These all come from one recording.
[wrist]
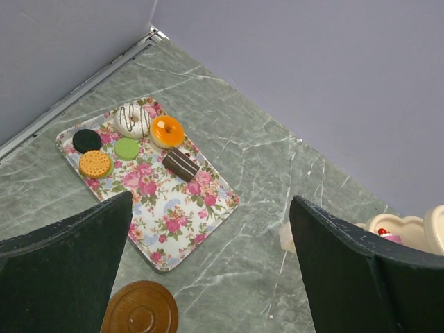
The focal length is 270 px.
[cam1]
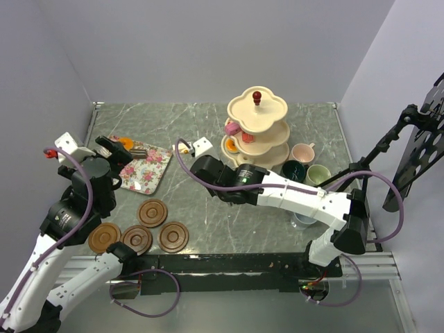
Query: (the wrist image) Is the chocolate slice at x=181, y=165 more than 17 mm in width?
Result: Yes
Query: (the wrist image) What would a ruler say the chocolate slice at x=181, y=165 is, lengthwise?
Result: Around 66 mm
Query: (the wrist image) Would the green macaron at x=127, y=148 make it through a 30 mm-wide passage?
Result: No
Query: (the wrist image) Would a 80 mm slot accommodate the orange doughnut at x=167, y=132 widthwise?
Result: Yes
